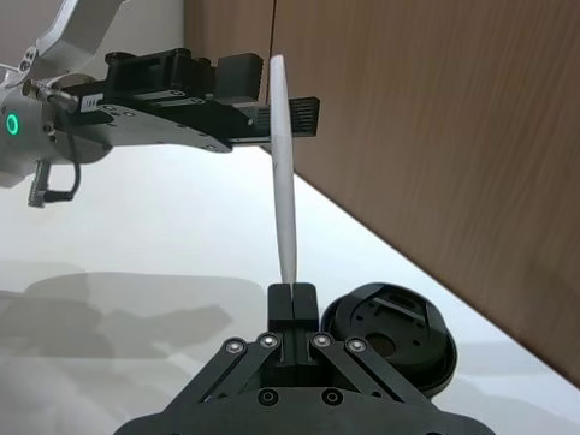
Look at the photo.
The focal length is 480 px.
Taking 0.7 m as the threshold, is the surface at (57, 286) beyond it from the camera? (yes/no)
no
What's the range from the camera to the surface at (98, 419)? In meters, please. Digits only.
0.345
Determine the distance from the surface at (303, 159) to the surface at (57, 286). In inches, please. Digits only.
15.7
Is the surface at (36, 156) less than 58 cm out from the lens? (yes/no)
yes
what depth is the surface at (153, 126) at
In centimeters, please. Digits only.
27.7
